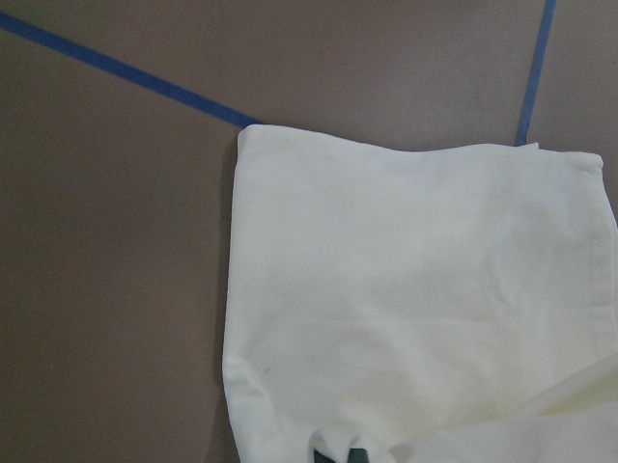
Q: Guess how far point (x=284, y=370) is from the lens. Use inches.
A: 11.1 inches
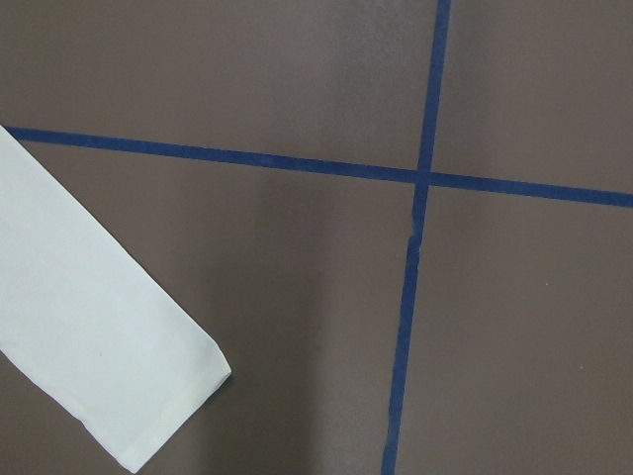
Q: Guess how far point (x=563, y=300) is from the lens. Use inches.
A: 13.3 inches
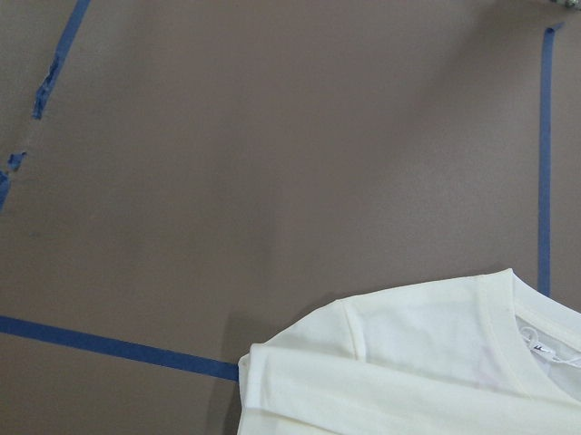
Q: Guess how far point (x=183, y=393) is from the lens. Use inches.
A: 10.5 inches
